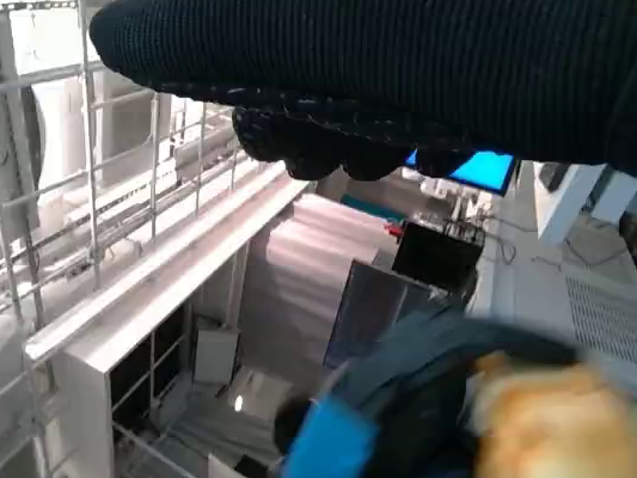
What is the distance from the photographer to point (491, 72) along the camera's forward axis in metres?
0.067

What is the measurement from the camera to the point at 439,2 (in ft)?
0.218

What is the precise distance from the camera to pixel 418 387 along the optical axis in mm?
157

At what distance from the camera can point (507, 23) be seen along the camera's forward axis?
0.064 m

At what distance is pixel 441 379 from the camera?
15.8cm
